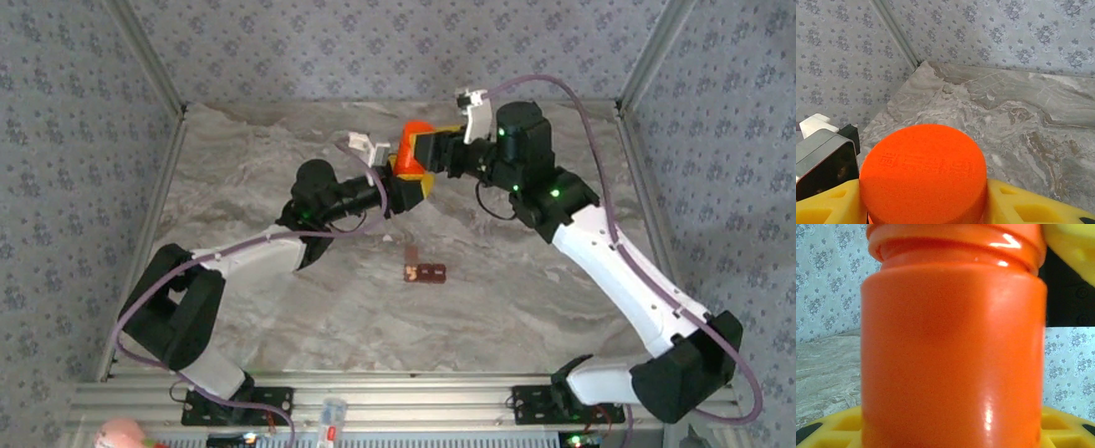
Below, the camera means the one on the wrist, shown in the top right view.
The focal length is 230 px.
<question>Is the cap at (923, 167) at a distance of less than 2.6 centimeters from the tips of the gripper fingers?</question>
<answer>yes</answer>
